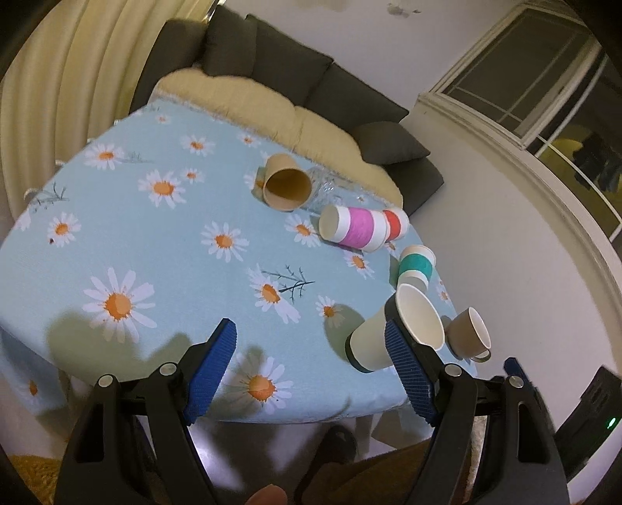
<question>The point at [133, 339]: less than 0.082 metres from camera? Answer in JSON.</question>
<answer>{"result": false}</answer>
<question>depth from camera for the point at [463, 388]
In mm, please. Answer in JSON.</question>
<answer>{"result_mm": 61}</answer>
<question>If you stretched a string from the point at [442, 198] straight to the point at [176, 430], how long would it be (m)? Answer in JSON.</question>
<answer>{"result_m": 1.176}</answer>
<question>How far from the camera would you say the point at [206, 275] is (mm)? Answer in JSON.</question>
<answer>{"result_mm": 212}</answer>
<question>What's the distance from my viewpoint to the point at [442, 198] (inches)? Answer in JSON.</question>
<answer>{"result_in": 38.3}</answer>
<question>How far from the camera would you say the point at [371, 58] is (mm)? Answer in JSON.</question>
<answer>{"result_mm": 1035}</answer>
